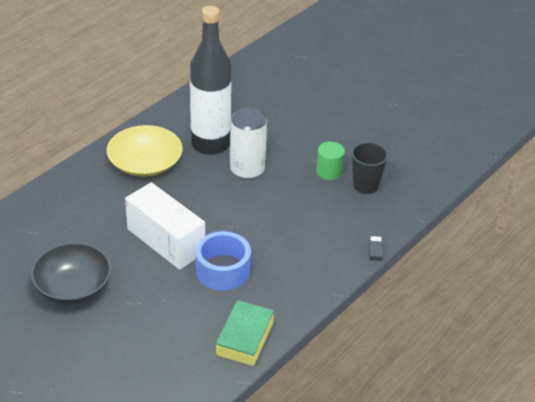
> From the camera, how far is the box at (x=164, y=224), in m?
1.81 m.
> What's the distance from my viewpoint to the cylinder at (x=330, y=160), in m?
2.00 m.
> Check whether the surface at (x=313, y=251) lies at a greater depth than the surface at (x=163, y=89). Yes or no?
No.
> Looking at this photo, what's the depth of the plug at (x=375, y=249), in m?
1.88 m.
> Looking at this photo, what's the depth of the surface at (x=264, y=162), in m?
2.03 m.
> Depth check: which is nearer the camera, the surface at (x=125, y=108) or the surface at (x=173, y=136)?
The surface at (x=173, y=136).
